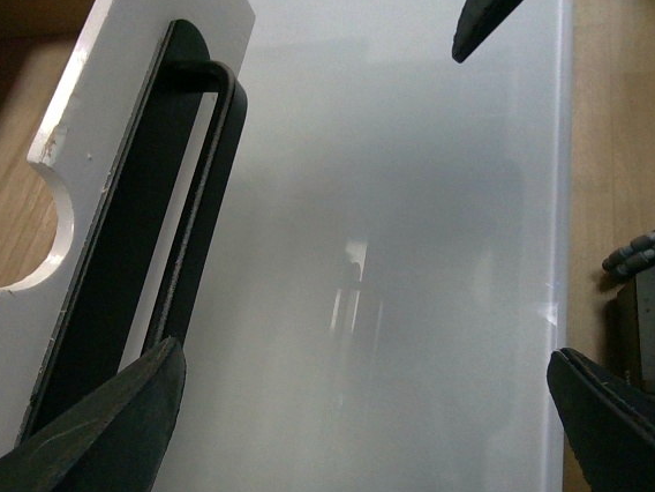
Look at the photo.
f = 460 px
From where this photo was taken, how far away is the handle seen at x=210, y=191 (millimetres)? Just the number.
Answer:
166
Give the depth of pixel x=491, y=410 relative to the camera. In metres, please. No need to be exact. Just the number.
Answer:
0.26
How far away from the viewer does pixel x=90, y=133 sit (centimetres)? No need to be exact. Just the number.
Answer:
15
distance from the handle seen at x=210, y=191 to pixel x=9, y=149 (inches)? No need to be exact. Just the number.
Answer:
7
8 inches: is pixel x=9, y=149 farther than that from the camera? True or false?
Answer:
true
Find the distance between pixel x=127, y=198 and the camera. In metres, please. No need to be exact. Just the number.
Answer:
0.17
